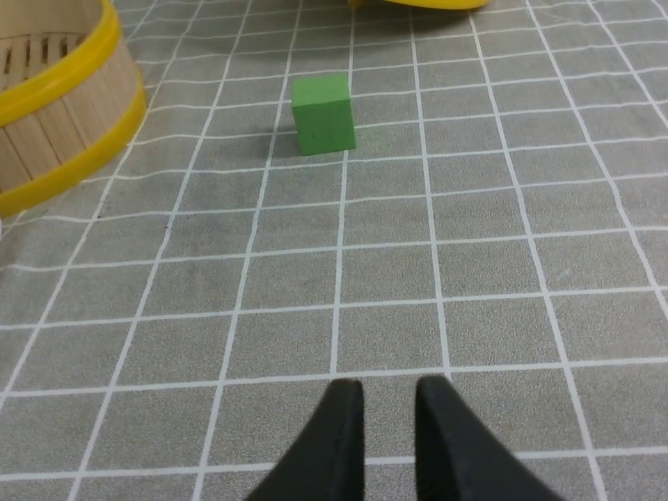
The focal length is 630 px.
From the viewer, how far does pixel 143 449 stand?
10.31 inches

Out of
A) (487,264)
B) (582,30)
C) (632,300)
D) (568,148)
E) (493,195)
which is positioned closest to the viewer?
(632,300)

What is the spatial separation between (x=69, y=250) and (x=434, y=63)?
29.3 cm

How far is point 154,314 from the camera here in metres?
0.320

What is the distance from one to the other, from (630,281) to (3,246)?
344 mm

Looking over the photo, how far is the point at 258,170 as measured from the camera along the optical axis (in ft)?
1.326

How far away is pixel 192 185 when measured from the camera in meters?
0.401

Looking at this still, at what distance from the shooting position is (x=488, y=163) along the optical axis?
14.98 inches

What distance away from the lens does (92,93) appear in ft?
1.347

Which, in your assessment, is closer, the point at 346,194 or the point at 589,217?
the point at 589,217

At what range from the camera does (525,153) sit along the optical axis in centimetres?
38.3

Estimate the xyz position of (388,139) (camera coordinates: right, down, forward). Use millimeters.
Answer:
(36, -73, 414)

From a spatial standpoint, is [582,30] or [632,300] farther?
[582,30]

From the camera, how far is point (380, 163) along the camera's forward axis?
394 mm

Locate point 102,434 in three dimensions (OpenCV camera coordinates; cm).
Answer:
(-9.7, 7.8, 27.0)

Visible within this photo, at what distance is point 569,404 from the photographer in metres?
0.251

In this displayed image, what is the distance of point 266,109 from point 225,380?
24.1 cm

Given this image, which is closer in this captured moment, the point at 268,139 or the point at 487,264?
the point at 487,264

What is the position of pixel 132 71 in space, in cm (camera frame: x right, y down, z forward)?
(-14.5, -12.9, 46.5)

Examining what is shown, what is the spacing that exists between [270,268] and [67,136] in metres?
0.167

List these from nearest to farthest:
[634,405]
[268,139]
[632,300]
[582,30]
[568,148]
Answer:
1. [634,405]
2. [632,300]
3. [568,148]
4. [268,139]
5. [582,30]

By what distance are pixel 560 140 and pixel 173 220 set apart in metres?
0.241

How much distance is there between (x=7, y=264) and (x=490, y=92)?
0.326 meters
